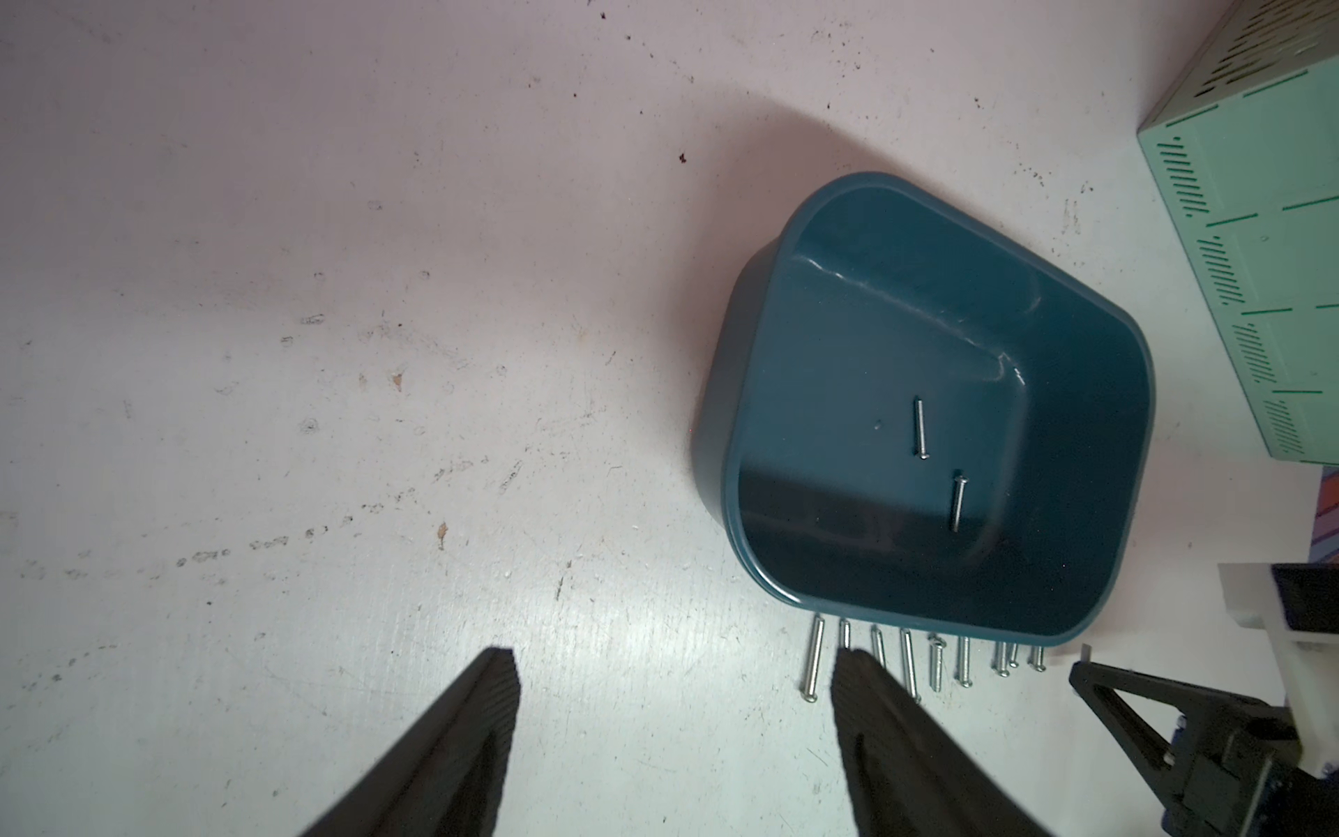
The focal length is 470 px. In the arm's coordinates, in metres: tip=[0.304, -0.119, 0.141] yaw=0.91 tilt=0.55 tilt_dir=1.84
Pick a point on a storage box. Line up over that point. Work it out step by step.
Storage box: pixel (1051, 472)
Where the gripper would land: (573, 517)
Gap right in the picture ≈ 0.285 m
Gap up in the picture ≈ 0.008 m
Picture right, in the arm's axes = (cos(yaw), sin(yaw)) = (cos(0.91), sin(0.91)) = (0.614, 0.790)
Picture up, in the arm's axes = (-sin(yaw), cos(yaw)) = (-0.790, 0.614)
Move = gap right * picture right + gap up * picture up = 0.285 * (0.614, 0.790) + 0.008 * (-0.790, 0.614) = (0.169, 0.230) m
Target = tip + move = (0.304, -0.119) + (0.169, 0.230) = (0.473, 0.111) m
Distance to move = sqrt(0.169^2 + 0.230^2) = 0.285 m
Lined up already (within 0.02 m)? 0.285 >= 0.02, so no
